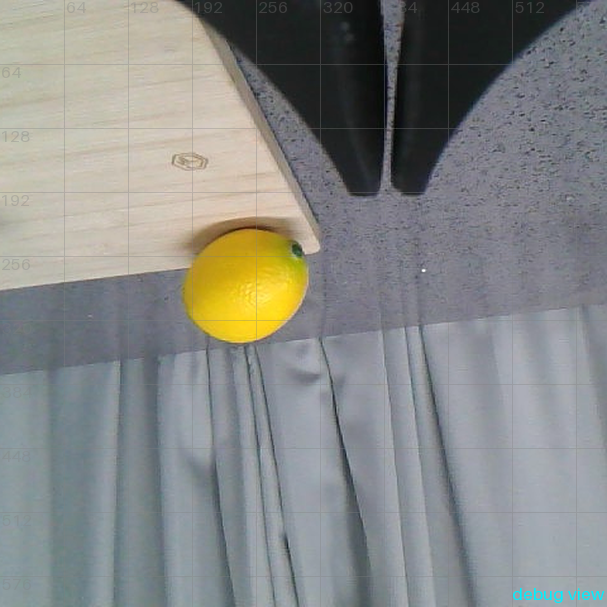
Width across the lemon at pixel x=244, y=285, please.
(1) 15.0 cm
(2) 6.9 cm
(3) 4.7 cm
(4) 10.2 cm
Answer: (2) 6.9 cm
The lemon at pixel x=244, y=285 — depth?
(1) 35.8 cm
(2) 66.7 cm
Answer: (1) 35.8 cm
